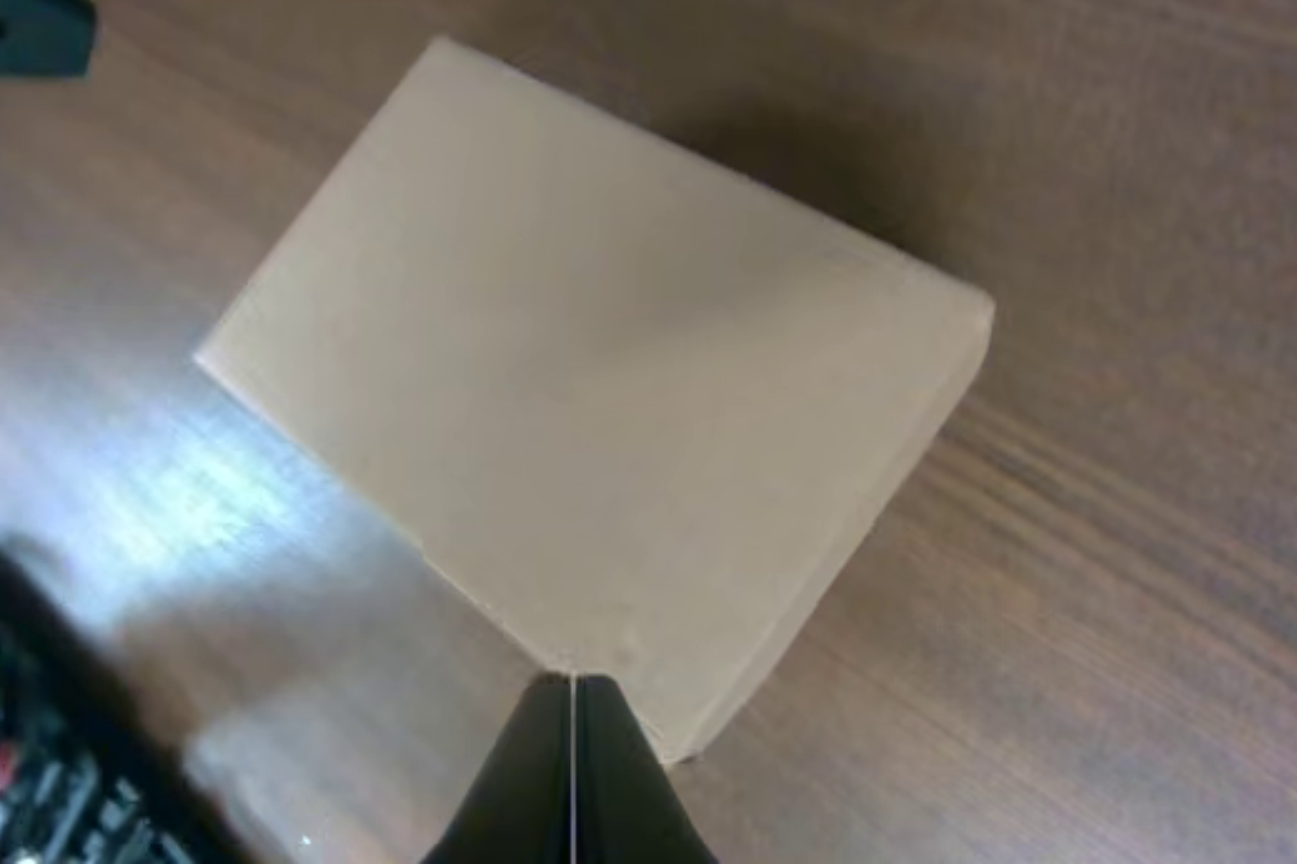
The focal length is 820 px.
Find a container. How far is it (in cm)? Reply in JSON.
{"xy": [584, 389], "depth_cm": 23.3}
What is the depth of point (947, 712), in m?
0.28
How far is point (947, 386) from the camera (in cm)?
19.8
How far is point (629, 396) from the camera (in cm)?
22.7
